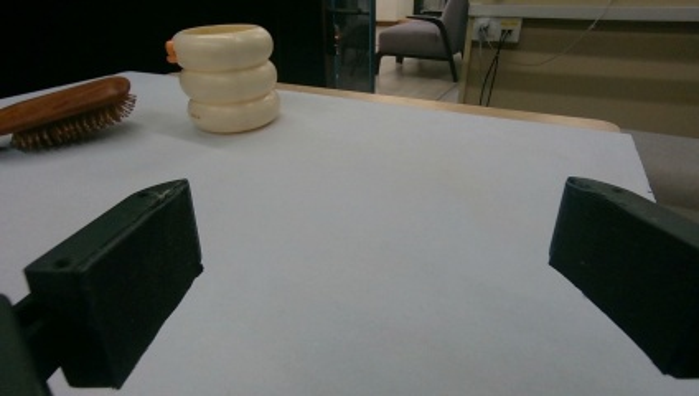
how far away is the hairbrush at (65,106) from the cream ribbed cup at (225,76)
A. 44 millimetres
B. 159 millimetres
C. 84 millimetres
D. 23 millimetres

B. 159 millimetres

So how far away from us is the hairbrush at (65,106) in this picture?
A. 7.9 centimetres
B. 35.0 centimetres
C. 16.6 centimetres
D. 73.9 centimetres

B. 35.0 centimetres

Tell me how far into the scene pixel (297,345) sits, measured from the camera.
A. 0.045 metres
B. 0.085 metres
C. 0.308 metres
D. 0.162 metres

D. 0.162 metres

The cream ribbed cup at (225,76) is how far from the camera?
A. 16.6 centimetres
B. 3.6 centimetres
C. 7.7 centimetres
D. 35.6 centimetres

D. 35.6 centimetres

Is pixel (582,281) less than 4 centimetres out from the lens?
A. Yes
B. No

B. No

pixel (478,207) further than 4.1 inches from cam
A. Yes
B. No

A. Yes

